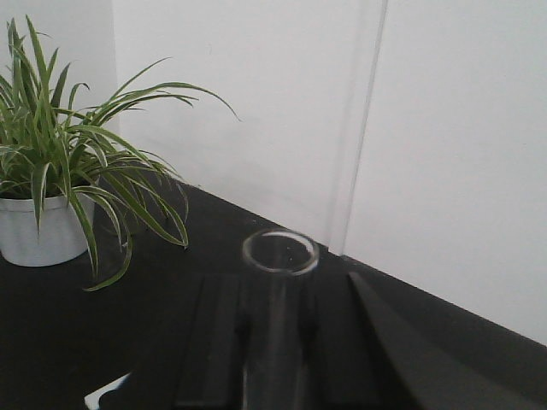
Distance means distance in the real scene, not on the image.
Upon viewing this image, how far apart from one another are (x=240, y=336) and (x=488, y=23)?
63.5 centimetres

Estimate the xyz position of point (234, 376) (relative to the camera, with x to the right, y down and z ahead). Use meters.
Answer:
(-0.007, 0.033, 0.074)

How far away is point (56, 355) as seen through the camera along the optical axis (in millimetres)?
527

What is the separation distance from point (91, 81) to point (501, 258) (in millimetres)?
1012

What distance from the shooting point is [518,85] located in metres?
0.576

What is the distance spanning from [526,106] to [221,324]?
24.42 inches

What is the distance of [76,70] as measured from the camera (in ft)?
3.478

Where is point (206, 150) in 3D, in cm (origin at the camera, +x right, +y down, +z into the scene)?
(-15.7, -9.3, 99.7)

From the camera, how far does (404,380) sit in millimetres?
67

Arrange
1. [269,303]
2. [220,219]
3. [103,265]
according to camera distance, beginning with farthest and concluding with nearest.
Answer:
[220,219] > [103,265] > [269,303]

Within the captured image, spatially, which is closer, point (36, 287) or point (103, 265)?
point (36, 287)

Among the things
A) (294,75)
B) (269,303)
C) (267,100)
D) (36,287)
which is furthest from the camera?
(267,100)

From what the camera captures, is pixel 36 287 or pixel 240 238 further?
pixel 240 238

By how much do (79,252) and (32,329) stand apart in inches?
7.24

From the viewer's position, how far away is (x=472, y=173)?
0.639 meters

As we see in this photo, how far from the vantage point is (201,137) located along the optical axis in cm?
99.5

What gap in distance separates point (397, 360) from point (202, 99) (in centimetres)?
93.4

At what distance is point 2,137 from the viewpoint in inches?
25.37

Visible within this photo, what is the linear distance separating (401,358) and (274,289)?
0.034 m

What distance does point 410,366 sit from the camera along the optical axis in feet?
0.234

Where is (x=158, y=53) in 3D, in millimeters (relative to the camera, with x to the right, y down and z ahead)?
(-274, -330, 1019)

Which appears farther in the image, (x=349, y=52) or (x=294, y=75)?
(x=294, y=75)

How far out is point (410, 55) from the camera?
654 mm
